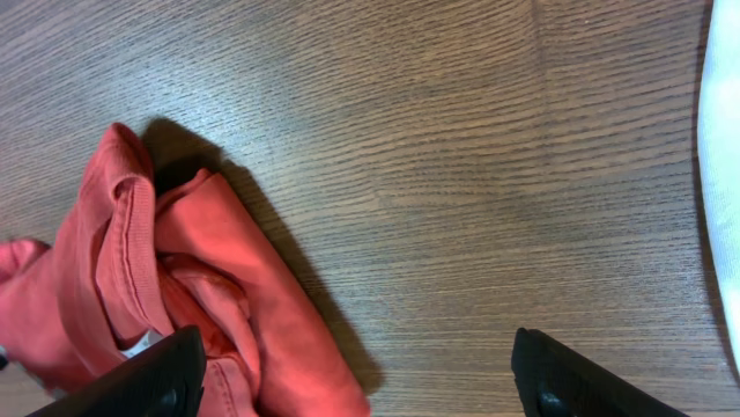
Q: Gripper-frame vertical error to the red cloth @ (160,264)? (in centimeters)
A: For the arm to point straight at the red cloth @ (160,264), its up/down shift in the gripper's frame is 3.0 cm down.
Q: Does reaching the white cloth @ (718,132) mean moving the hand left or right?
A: The answer is right.
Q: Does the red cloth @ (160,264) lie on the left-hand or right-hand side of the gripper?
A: That's left.
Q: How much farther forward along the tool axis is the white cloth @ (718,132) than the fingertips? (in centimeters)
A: 6.2 cm more.
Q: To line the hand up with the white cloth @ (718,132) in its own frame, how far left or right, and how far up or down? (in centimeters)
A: Shift 12.6 cm to the right and 4.0 cm up.
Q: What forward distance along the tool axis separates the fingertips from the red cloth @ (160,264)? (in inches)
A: 3.2 in from the fingertips.
